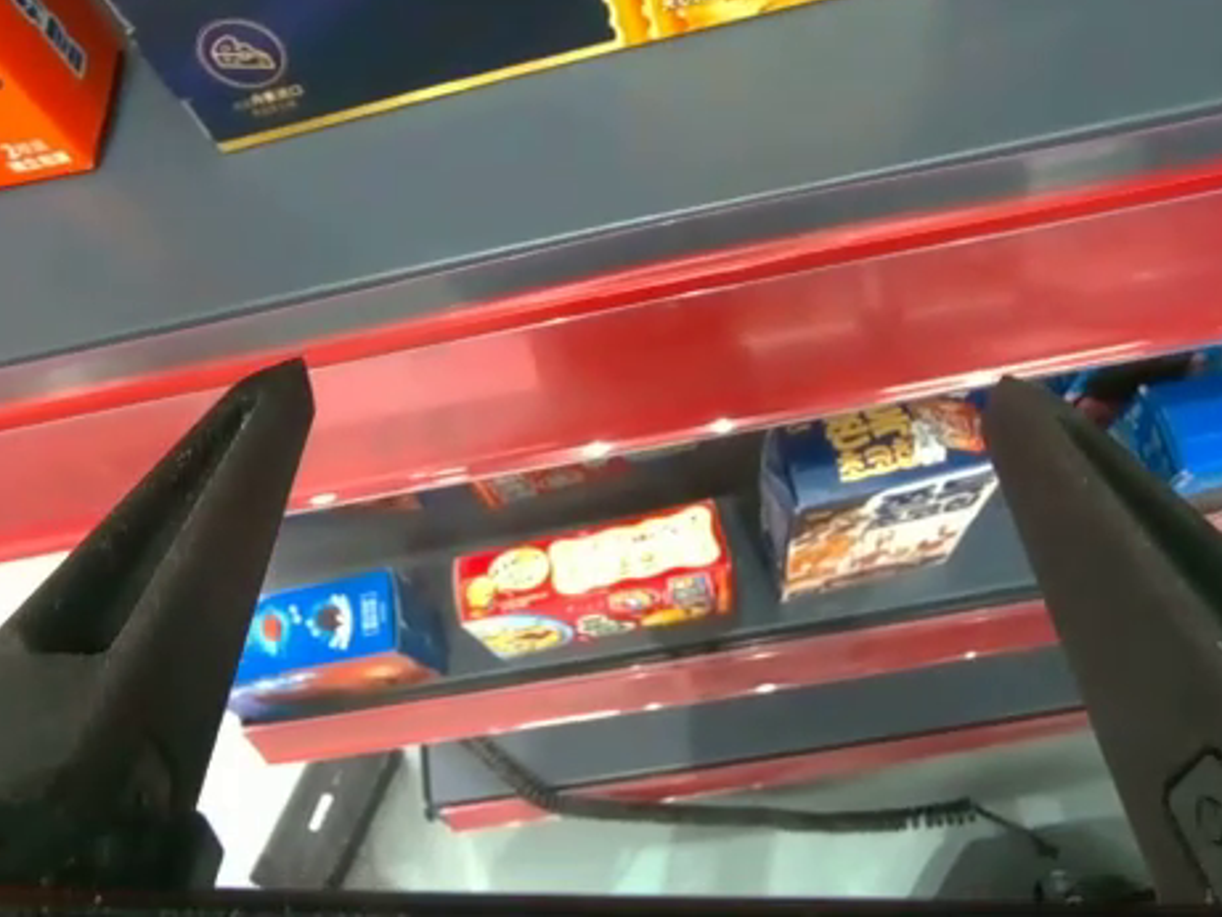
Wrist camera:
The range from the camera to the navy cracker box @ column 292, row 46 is 6.5 in.
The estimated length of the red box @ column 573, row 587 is 5.7 in.
